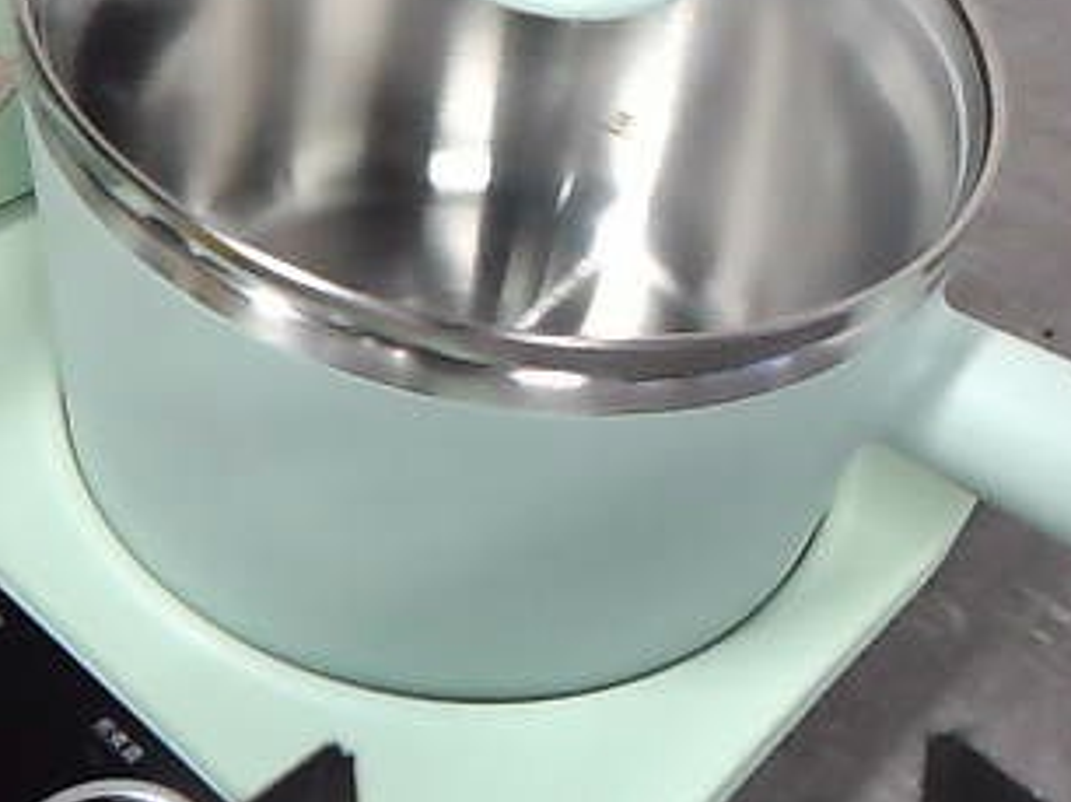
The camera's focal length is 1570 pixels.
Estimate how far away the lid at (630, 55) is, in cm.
25.9
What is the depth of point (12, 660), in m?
0.261
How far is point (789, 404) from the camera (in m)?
0.234
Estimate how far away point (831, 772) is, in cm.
34.3
